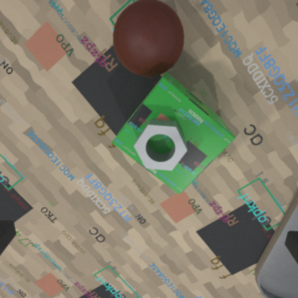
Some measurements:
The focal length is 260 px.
Query: Say which is nearer to the lens: the spot at pixel [32, 13] or the spot at pixel [162, 99].
Result: The spot at pixel [162, 99]
Query: Between the spot at pixel [297, 197] and the box at [191, 126], what's closest to the camera?
Result: The box at [191, 126]
Query: How far from the nut at [157, 157] is the ball at [148, 38] (cm)?
Result: 8.4 centimeters
Query: In this photo, does the ball at [148, 38] lie less than 40 centimeters from the point the shot was taken from?
Result: Yes
Query: From where this photo was taken, how far away is the nut at [157, 157] (cm)?
Result: 18.9 centimeters
Query: How far back from the lens is the spot at pixel [79, 187] (cm)?
Result: 29.1 centimeters
